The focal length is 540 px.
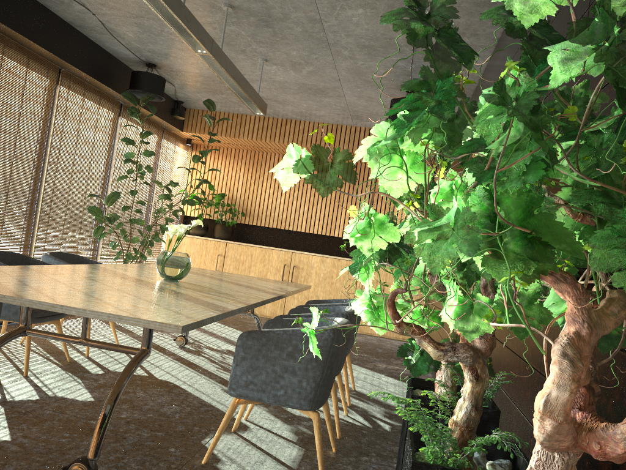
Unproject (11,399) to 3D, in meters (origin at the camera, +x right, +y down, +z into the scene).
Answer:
(-2.14, 1.17, 3.85)

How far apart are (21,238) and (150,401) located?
313cm

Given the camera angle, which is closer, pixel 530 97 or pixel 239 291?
pixel 530 97

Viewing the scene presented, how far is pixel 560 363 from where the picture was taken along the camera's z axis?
74 cm

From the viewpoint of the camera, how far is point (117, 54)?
23.2 ft

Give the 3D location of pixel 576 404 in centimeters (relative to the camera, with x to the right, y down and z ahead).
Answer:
(38, 25, 79)

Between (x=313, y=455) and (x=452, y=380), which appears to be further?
(x=313, y=455)

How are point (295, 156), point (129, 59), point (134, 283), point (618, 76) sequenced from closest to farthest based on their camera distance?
point (618, 76)
point (295, 156)
point (134, 283)
point (129, 59)

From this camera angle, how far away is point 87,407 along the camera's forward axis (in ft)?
12.9

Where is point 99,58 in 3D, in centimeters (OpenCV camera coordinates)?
(-269, -222, 683)

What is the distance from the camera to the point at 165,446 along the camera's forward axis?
3425mm

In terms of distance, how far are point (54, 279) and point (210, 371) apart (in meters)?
2.31

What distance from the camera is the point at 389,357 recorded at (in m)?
7.59

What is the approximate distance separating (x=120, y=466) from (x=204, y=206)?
7.47 metres

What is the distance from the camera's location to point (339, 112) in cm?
837

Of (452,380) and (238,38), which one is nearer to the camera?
(452,380)

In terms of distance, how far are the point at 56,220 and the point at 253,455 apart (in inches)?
184

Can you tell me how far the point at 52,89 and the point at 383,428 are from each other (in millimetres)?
5306

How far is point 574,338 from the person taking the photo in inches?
29.8

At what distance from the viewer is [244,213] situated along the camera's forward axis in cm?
1053

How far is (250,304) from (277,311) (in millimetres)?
6082

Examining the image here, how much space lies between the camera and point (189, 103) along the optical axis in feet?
30.2

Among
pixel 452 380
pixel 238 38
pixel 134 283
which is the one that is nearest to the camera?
pixel 452 380
